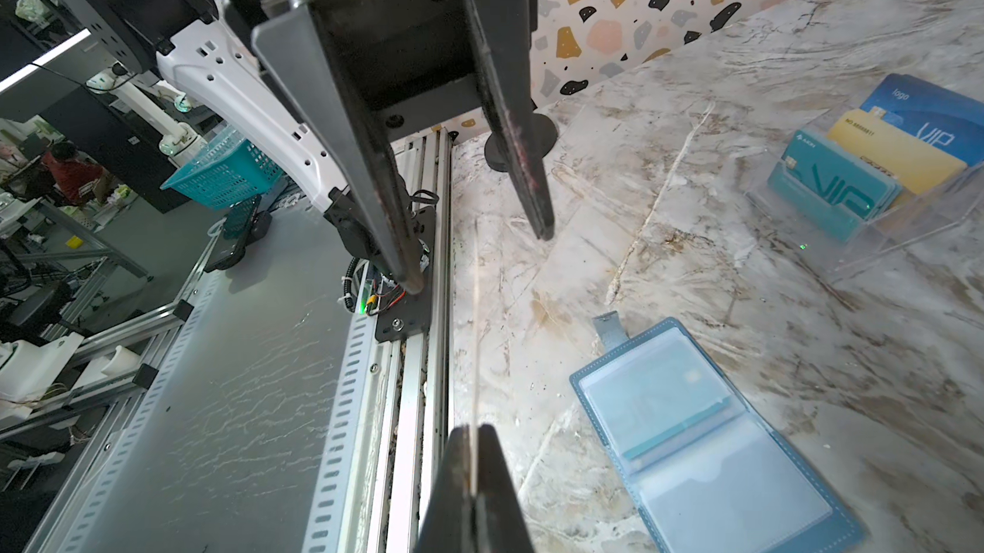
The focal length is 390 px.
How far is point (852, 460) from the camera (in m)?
0.24
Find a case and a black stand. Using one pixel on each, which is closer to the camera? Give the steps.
Case: at (740, 511), depth ≈ 24.2 cm
Black stand: at (549, 129), depth ≈ 58.6 cm
Depths: 24.2 < 58.6
Closer to the camera: case
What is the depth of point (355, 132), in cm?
10.6
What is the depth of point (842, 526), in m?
0.22
